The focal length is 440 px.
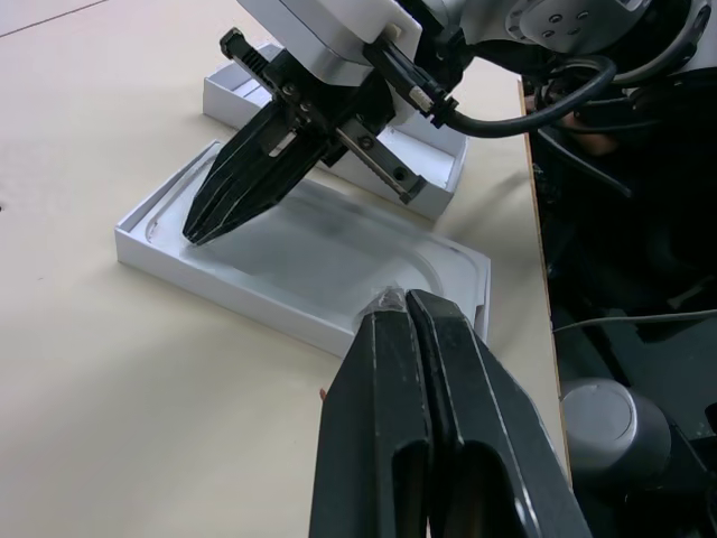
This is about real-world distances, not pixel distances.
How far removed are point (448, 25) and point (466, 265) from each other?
0.422ft

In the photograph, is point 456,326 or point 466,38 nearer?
point 456,326

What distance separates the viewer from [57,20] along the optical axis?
0.317 metres

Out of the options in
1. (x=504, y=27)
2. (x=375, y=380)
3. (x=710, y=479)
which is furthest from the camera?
(x=710, y=479)

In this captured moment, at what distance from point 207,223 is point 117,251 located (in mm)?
45

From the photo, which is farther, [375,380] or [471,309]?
[471,309]

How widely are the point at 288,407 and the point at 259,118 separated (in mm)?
128

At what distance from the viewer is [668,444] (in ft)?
1.168

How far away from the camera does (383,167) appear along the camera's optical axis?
0.618 ft

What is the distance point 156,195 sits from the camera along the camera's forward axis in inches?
8.53

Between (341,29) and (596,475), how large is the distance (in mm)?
384

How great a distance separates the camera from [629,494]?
356 mm

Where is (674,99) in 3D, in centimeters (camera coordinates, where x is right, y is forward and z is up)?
(17.9, 24.7, 9.7)

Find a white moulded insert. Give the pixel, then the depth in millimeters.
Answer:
[304, 240], 244 millimeters

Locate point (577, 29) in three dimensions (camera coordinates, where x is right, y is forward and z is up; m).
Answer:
(0.107, 0.213, 0.118)

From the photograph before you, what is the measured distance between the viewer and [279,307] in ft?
0.671

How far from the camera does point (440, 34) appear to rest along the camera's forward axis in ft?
0.634

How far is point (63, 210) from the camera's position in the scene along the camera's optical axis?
21.6cm
